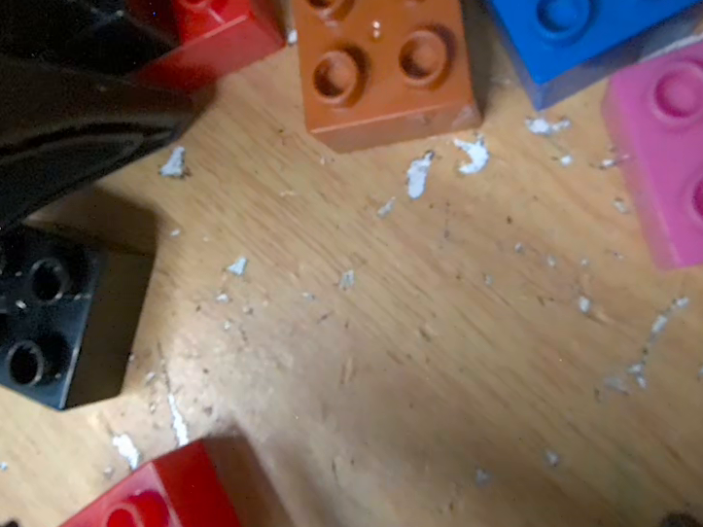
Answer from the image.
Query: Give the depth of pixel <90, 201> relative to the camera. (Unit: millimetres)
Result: Approximately 154 millimetres.
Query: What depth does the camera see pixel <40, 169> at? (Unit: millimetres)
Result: Approximately 122 millimetres.
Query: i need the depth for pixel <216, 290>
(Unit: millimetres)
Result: Approximately 145 millimetres.
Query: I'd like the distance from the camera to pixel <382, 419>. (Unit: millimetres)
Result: Approximately 135 millimetres.
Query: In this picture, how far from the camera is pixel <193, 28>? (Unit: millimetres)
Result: Approximately 131 millimetres.
